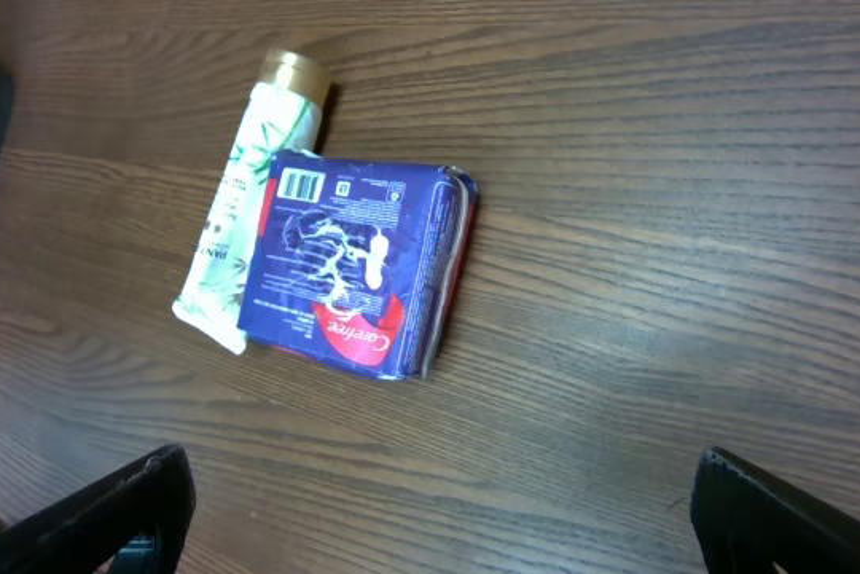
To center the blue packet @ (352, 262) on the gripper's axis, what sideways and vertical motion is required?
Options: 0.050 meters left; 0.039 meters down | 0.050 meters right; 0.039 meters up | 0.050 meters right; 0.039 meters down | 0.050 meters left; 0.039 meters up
0.050 meters left; 0.039 meters down
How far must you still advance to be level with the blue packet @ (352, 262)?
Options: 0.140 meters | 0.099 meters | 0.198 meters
0.198 meters
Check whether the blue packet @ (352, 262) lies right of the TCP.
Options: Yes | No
No
